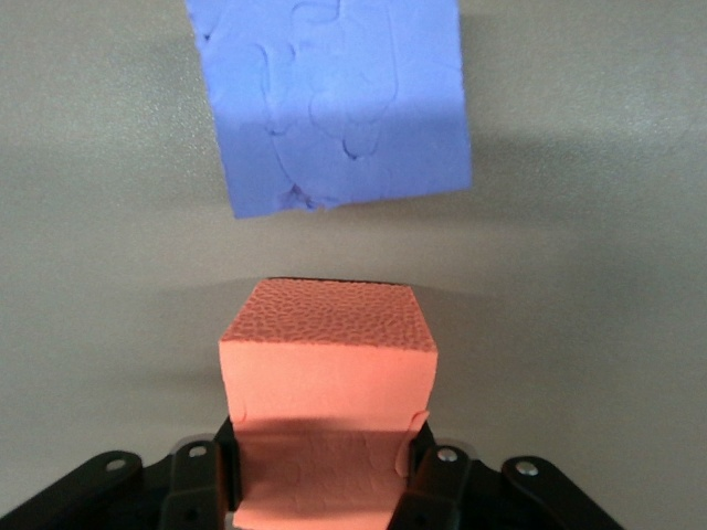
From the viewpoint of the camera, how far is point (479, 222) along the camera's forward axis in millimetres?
169

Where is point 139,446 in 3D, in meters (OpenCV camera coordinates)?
(-0.101, 0.082, 0.198)

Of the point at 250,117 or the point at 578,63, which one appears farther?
the point at 578,63

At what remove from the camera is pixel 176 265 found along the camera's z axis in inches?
6.82

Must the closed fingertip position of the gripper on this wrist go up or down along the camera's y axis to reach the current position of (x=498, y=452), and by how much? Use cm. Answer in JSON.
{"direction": "down", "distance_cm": 2.4}

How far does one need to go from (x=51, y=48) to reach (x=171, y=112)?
0.045 metres

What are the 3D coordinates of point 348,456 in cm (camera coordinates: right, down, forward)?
(-0.2, 5.3, 12.0)

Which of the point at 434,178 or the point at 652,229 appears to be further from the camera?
the point at 652,229

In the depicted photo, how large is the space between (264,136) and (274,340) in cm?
5.1

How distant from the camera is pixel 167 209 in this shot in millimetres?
167

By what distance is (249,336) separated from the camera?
0.372ft

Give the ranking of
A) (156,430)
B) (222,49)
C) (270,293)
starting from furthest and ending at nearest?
1. (156,430)
2. (270,293)
3. (222,49)

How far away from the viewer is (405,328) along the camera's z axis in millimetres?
125

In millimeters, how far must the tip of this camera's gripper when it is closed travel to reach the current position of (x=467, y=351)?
67

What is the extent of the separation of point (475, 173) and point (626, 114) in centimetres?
5.9

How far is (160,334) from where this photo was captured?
0.596 ft

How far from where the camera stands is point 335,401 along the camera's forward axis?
0.378 feet

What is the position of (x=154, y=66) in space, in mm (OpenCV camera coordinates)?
(-73, -73, 152)

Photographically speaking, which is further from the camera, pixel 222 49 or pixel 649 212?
pixel 649 212

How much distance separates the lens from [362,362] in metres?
0.112

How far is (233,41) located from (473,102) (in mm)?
93

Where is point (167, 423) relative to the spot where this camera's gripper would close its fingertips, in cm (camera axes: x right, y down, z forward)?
(-7.6, 0.8, 3.0)

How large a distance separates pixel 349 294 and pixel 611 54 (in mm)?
127

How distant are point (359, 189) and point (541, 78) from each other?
0.095 meters

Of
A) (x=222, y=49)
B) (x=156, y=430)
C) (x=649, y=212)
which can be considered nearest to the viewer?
(x=222, y=49)

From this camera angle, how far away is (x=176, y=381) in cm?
18.8

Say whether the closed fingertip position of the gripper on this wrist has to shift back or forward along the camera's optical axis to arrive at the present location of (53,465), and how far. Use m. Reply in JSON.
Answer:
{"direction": "forward", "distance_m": 0.036}
